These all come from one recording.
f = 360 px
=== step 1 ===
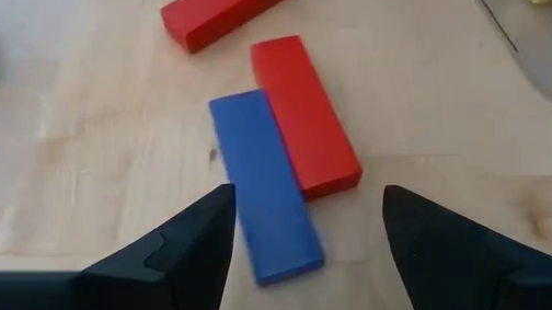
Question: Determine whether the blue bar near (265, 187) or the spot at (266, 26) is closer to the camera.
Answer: That would be the blue bar near (265, 187).

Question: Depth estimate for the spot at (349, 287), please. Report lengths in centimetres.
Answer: Depth: 12.7 centimeters.

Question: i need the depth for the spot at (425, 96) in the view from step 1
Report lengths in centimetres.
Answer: Looks like 16.7 centimeters.

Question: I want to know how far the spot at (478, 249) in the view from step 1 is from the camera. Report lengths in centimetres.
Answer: About 6.7 centimeters.

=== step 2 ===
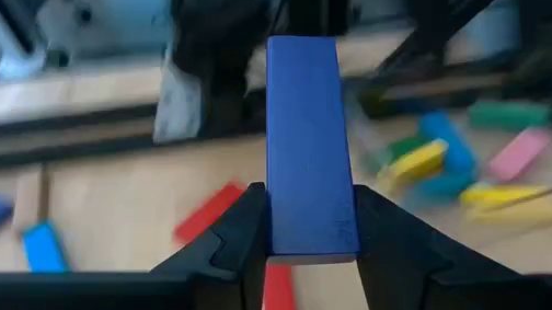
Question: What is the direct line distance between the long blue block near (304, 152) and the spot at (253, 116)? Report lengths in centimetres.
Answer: Best guess: 30.6 centimeters.

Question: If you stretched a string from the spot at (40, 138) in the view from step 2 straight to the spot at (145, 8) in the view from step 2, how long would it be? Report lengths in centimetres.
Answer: ~241.3 centimeters

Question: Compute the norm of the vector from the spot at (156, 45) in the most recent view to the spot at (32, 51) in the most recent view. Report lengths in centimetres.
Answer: It comes to 73.6 centimeters.

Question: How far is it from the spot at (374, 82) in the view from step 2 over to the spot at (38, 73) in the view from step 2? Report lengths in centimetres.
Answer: Best guess: 223.8 centimeters.

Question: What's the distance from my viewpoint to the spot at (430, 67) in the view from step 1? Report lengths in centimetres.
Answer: Somewhere near 17.6 centimeters.

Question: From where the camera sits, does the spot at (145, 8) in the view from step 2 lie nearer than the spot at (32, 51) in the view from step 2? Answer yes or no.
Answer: no

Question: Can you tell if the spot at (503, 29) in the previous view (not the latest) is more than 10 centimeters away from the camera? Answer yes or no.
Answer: yes

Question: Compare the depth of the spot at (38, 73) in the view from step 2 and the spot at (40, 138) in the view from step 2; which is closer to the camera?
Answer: The spot at (40, 138) in the view from step 2, it seems.

